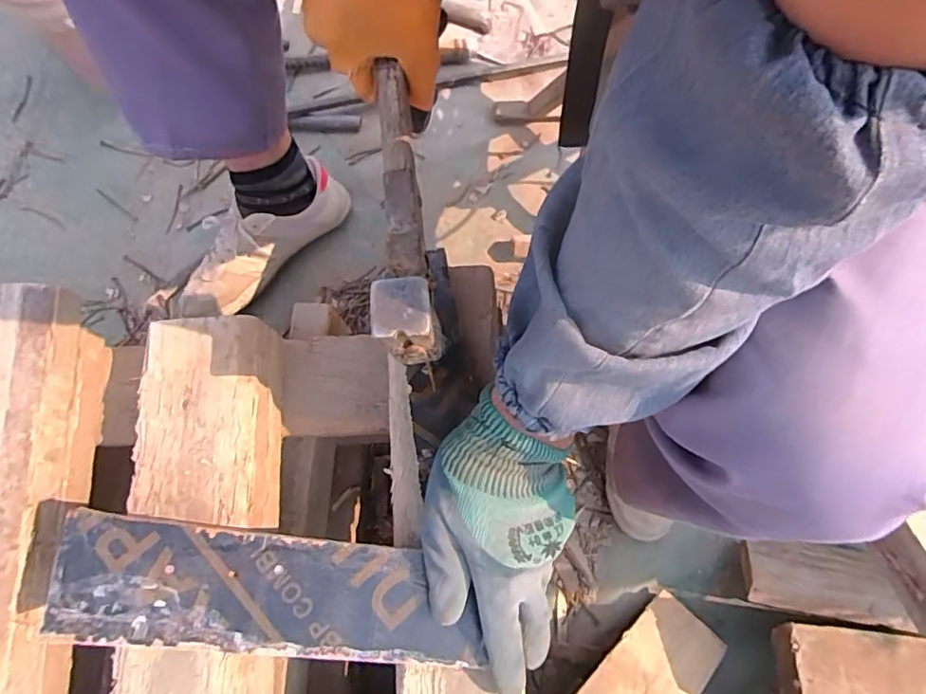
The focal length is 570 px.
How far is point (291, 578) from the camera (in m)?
0.351
